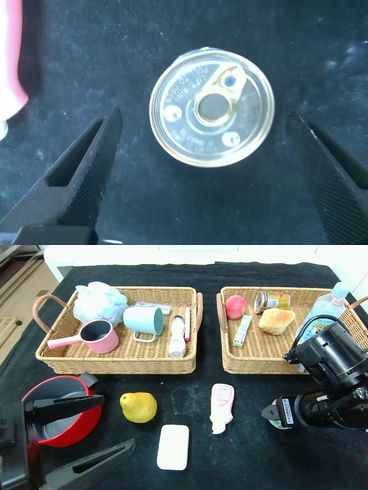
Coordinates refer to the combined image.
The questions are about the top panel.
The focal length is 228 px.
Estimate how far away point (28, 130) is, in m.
0.165
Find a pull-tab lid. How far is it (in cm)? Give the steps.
Position in the image: (211, 105)
Opposite edges: (168, 68), (255, 150)
Size in pixels = √((255 − 168)² + (150 − 68)²) = 120 px
Actual size ≈ 6.5 cm
Depth = focal length × actual size / size in pixels = 228 × 6.5 / 120 = 12.3 cm
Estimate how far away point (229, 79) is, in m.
0.111
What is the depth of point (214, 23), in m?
0.132
